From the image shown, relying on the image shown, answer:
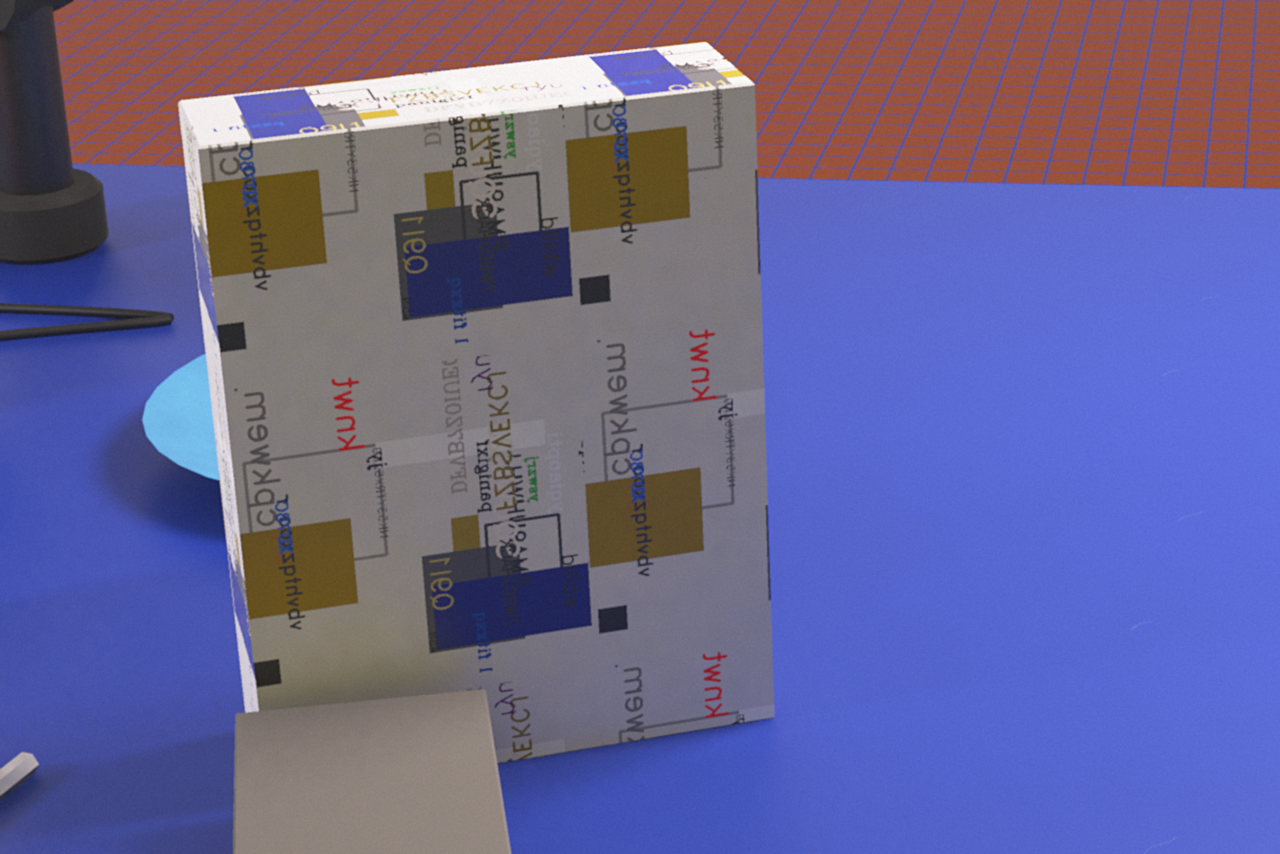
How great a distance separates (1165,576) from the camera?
109.9 centimetres

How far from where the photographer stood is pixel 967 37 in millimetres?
4709

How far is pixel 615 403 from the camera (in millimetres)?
948

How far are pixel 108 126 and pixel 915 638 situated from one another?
3557mm

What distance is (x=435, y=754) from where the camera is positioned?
0.913 meters

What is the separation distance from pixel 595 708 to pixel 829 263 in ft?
1.681

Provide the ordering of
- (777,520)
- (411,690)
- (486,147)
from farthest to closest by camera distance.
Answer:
1. (777,520)
2. (411,690)
3. (486,147)

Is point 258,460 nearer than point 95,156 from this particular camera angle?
Yes

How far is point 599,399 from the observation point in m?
0.946

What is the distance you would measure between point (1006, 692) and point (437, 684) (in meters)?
0.205

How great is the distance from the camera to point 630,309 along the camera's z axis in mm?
937

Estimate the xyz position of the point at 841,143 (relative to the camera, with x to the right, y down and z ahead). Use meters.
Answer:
(0.294, -0.414, 4.188)

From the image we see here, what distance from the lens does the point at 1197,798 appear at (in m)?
0.943

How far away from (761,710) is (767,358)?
355 millimetres

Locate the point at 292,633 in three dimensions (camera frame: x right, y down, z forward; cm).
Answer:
(-11.5, 6.8, 94.8)

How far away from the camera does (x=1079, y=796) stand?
948 millimetres

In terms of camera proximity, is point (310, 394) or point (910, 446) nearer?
point (310, 394)
